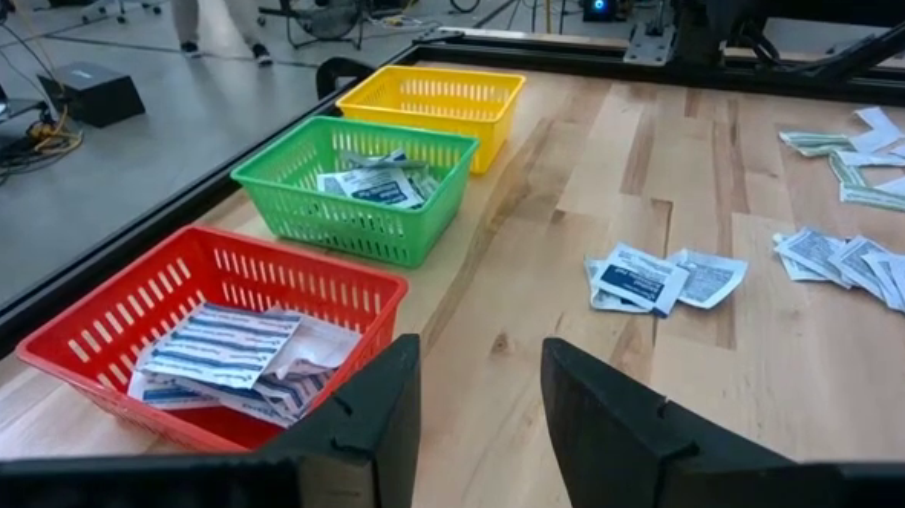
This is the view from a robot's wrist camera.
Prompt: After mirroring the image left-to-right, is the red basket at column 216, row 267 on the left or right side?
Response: Right

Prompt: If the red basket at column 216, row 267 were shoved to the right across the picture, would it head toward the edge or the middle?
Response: The middle

